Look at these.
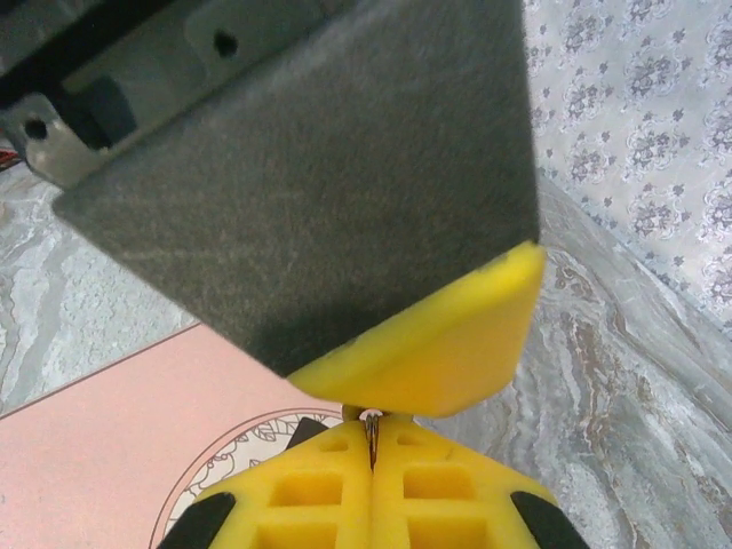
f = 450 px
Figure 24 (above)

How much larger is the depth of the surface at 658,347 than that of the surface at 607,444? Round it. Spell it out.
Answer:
ten centimetres
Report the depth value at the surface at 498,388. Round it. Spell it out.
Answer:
eight centimetres
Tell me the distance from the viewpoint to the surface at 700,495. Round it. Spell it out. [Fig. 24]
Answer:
thirty-four centimetres
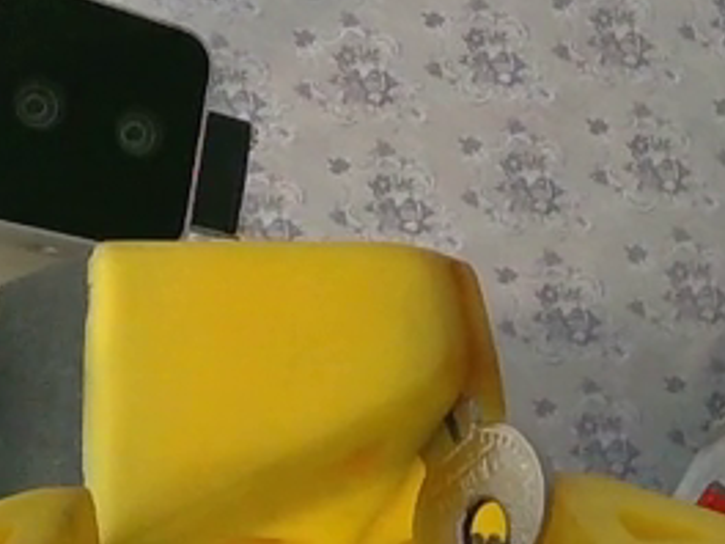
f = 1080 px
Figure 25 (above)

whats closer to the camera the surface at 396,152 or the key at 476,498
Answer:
the key at 476,498
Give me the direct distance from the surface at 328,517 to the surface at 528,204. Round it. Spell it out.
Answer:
sixty-two centimetres
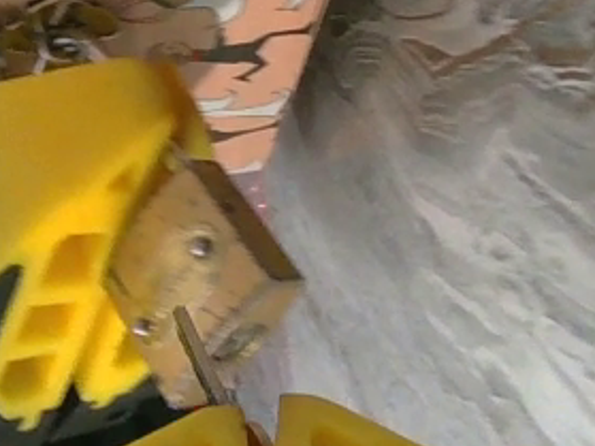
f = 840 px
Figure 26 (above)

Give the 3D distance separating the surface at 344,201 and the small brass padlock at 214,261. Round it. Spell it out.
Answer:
ten centimetres
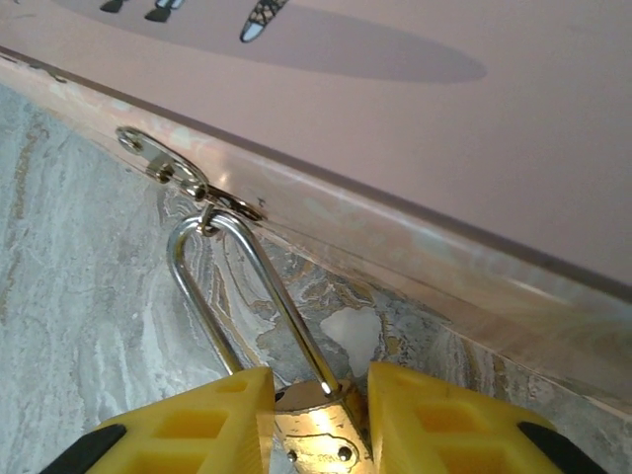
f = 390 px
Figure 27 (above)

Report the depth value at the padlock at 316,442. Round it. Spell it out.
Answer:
ten centimetres
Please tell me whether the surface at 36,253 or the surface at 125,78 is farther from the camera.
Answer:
the surface at 36,253
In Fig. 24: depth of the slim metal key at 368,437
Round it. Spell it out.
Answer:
eight centimetres
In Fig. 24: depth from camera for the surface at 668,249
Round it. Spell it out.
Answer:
fifty-five centimetres
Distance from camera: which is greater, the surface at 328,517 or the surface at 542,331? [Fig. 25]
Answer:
the surface at 542,331
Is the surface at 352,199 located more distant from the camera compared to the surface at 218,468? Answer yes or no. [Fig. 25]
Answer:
yes
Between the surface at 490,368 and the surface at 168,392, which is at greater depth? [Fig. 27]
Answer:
the surface at 168,392
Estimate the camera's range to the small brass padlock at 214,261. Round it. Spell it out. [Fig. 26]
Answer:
thirteen centimetres
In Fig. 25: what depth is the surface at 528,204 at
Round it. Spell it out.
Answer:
seventy-one centimetres
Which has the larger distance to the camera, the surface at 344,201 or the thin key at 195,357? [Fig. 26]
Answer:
the surface at 344,201
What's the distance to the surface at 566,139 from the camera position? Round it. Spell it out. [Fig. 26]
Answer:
twelve centimetres
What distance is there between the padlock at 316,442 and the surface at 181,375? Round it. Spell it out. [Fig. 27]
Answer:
six centimetres
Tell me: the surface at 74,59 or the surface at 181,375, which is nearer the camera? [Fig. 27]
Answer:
the surface at 74,59
